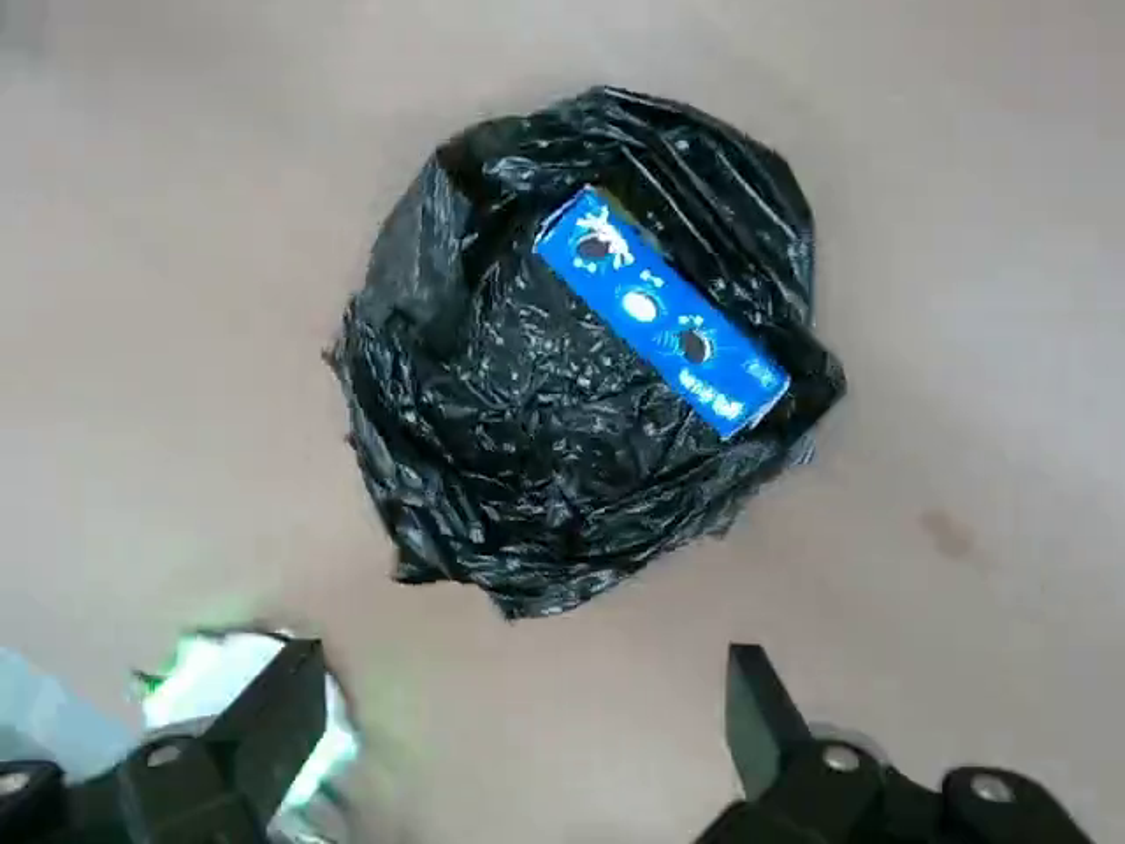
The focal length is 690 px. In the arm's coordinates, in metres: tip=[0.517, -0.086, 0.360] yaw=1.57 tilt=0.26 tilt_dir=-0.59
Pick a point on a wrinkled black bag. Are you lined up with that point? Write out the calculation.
Wrinkled black bag: at (533, 465)
Going straight down, the gripper lands at: (634, 336)
Gap right in the picture: about -0.075 m
Gap up in the picture: about -0.102 m
Picture right, in the arm's axes = (cos(yaw), sin(yaw)) = (cos(1.57), sin(1.57)) = (0.001, 1.000)
Picture up, in the arm's axes = (-sin(yaw), cos(yaw)) = (-1.000, 0.001)
Move = gap right * picture right + gap up * picture up = -0.075 * (0.001, 1.000) + (-0.102) * (-1.000, 0.001) = (0.102, -0.075) m
Goal = tip + move = (0.517, -0.086) + (0.102, -0.075) = (0.619, -0.161) m
Length of the move = sqrt(0.102^2 + (-0.075)^2) = 0.127 m
Lined up (within 0.02 m)? 0.127 >= 0.02, so no
